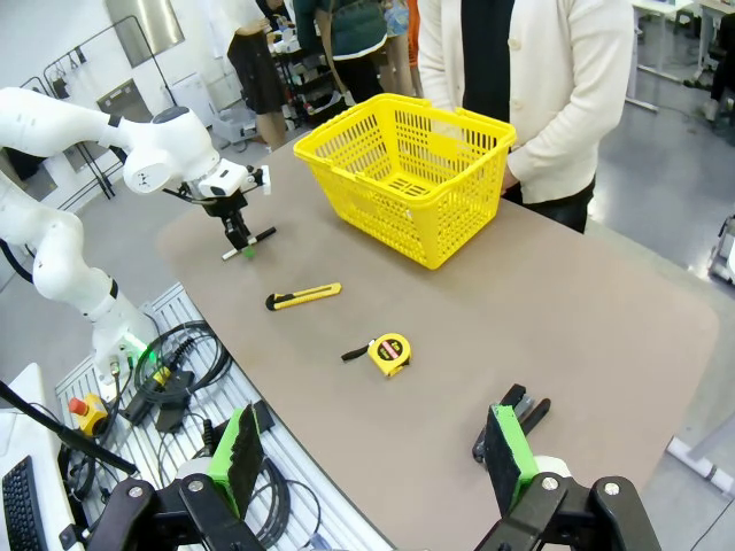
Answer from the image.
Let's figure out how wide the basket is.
~394 mm
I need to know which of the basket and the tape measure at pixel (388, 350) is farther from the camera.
The basket
